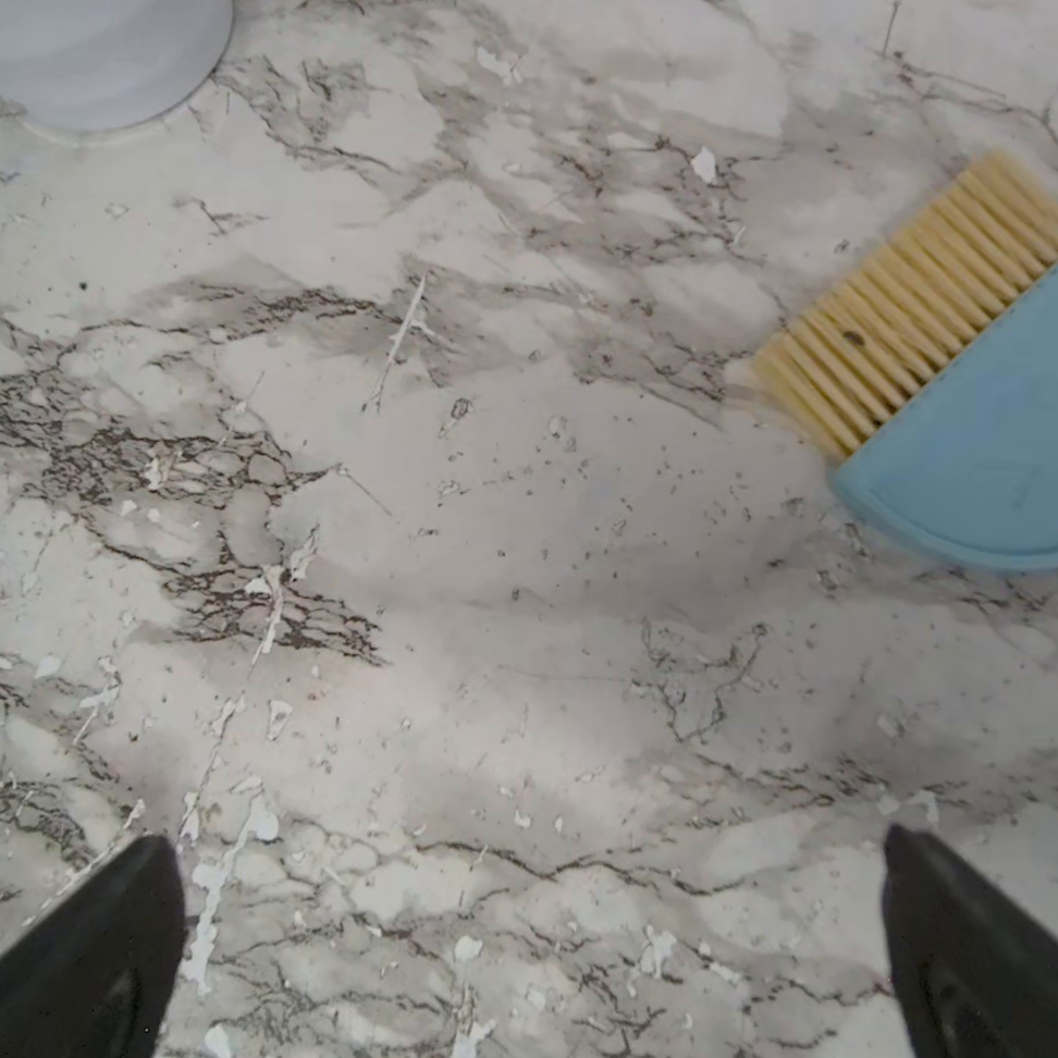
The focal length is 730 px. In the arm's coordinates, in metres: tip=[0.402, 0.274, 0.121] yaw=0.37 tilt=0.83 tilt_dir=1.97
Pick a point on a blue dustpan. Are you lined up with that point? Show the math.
Blue dustpan: pixel (1046, 428)
Going straight down, the gripper lands at: (527, 823)
Gap right in the image ~ 0.153 m
Gap up in the image ~ 0.102 m
Image right, in the arm's axes = (cos(yaw), sin(yaw)) = (cos(0.37), sin(0.37)) = (0.932, 0.362)
Image up, in the arm's axes = (-sin(yaw), cos(yaw)) = (-0.362, 0.932)
Move = gap right * image right + gap up * image up = 0.153 * (0.932, 0.362) + 0.102 * (-0.362, 0.932) = (0.106, 0.150) m
Target = tip + move = (0.402, 0.274) + (0.106, 0.150) = (0.508, 0.424) m
Distance to move = sqrt(0.106**2 + 0.150**2) = 0.184 m
Lined up (within 0.02 m)? 0.184 >= 0.02, so no
